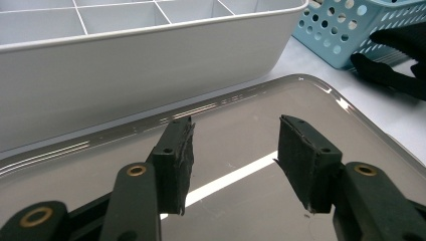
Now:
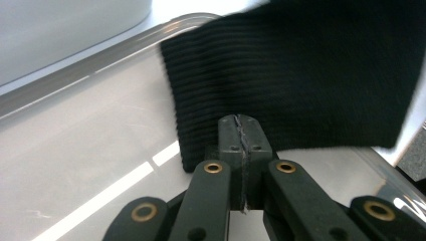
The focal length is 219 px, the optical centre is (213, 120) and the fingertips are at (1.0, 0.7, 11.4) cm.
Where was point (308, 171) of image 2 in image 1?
[390, 177]
